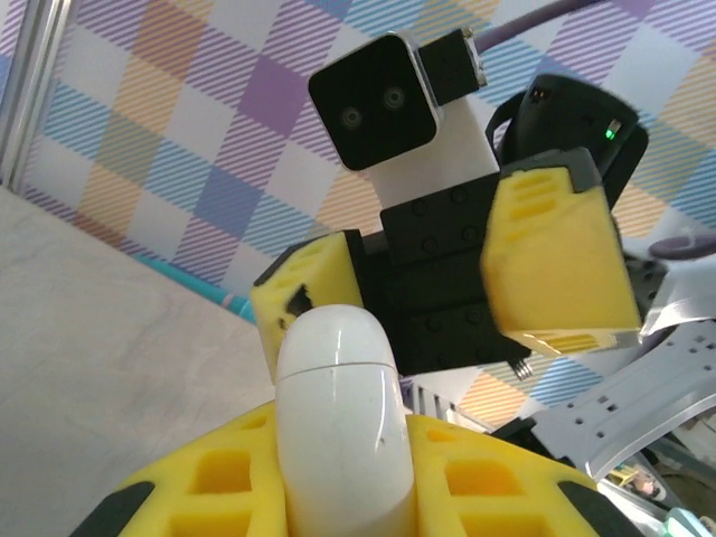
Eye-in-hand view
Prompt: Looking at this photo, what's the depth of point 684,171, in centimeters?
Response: approx. 60.8 centimeters

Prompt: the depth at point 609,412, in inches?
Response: approx. 14.4 inches

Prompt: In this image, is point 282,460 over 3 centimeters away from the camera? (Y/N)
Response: Y

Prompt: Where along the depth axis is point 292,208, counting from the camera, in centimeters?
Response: approx. 67.6 centimeters

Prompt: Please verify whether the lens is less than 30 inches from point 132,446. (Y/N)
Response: Y

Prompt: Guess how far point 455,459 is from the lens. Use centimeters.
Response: approx. 6.8 centimeters

